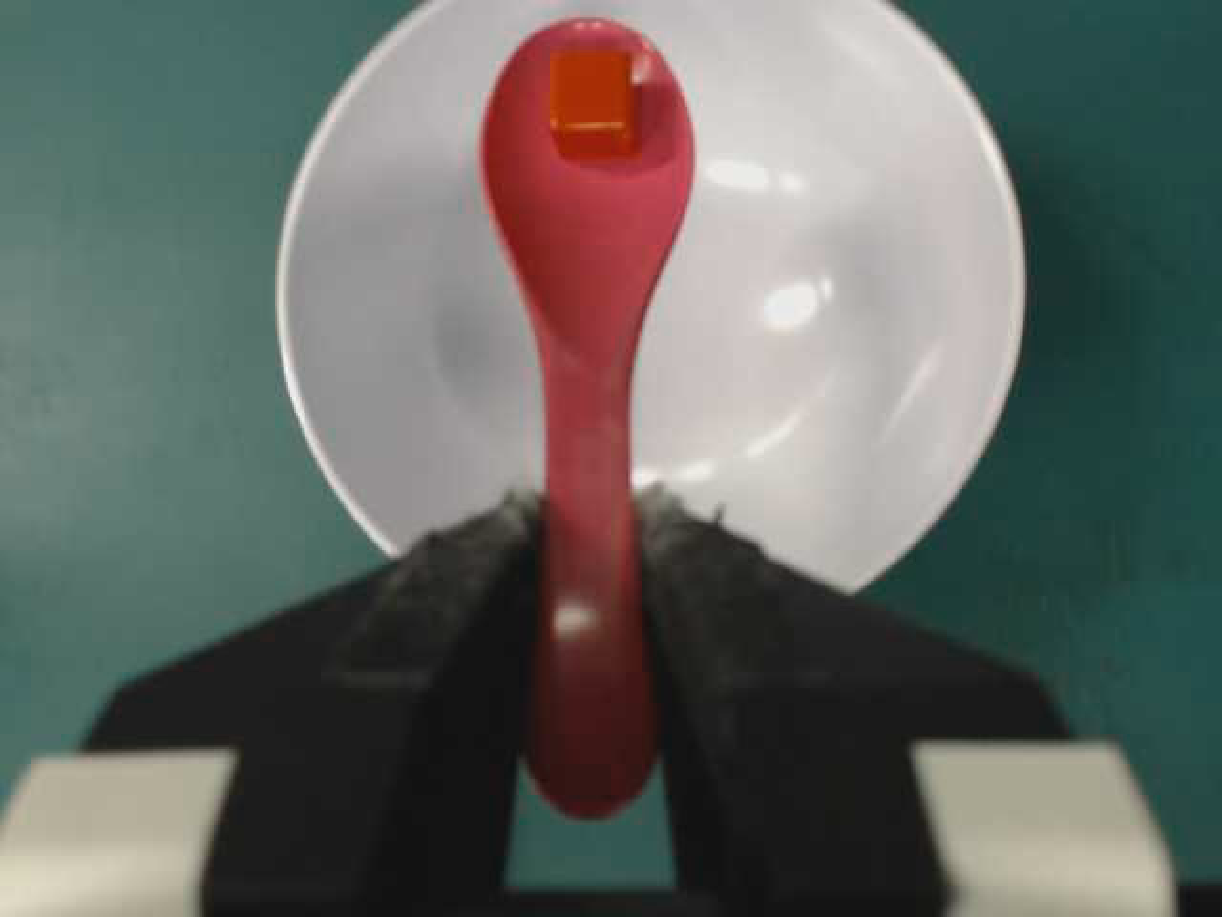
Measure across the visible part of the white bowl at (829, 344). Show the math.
Physical size ~ 14.9 cm
Opposite edges: (279, 294), (1022, 294)
Size in pixels = 1022 - 279 = 743 px
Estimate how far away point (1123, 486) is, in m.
0.302
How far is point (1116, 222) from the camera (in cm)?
31.3
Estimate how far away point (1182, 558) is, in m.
0.298
